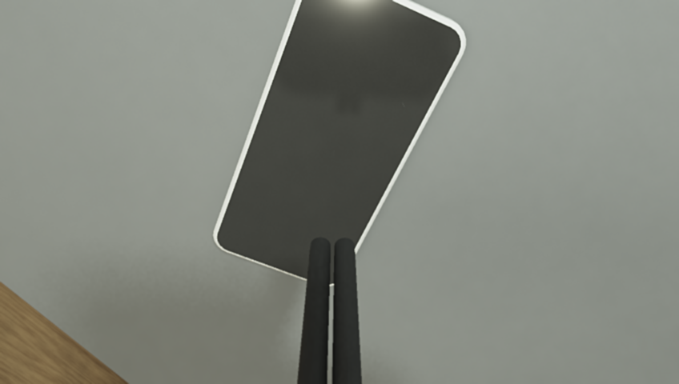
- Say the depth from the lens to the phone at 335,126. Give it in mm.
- 225 millimeters.
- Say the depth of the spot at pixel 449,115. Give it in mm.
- 229 millimeters.
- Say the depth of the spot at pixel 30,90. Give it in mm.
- 233 millimeters.
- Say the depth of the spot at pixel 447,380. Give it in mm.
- 308 millimeters.
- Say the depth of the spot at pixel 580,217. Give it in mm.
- 250 millimeters.
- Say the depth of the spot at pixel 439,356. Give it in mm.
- 299 millimeters.
